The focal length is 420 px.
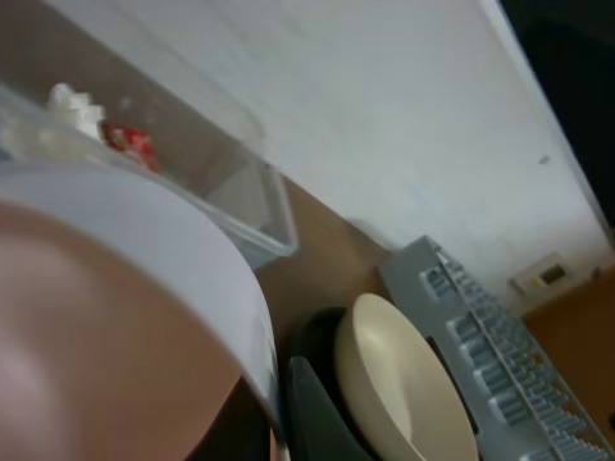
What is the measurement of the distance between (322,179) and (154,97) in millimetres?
380

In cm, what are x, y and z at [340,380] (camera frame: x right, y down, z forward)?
(3.0, 14.1, 39.0)

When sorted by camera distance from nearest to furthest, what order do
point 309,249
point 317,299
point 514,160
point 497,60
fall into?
1. point 317,299
2. point 309,249
3. point 497,60
4. point 514,160

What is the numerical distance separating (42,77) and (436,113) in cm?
54.4

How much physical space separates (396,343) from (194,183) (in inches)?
12.34

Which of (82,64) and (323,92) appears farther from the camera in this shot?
(323,92)

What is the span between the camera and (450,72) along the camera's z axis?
623 millimetres

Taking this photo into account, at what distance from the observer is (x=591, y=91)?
79.0cm

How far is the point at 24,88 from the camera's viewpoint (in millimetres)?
324

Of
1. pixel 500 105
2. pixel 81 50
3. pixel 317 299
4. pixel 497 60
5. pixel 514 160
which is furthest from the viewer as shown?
pixel 514 160

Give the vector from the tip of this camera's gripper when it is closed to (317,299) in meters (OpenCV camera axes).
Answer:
(0.018, 0.048, 0.405)

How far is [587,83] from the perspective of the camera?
77.7cm

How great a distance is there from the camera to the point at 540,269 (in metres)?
1.07

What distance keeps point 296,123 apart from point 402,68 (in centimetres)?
16.9

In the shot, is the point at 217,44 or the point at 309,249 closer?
the point at 217,44

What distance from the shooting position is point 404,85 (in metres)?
0.62

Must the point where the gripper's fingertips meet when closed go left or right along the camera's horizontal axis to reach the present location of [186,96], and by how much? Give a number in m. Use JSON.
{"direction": "left", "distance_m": 0.104}

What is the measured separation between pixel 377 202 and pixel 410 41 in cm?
29.2

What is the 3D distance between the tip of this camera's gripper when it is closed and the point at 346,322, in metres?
0.33

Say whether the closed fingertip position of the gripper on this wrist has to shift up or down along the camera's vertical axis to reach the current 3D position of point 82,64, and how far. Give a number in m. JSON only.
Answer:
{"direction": "up", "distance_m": 0.173}

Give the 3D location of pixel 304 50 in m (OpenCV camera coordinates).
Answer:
(-0.005, -0.236, 0.545)

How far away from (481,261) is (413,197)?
1.071 feet

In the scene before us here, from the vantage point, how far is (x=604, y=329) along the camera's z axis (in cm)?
112.6

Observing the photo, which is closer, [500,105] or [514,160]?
[500,105]

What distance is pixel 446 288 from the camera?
0.66 m

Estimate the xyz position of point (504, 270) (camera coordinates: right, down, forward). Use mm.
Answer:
(485, 100, 1058)

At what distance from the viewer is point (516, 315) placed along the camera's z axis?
1.23m
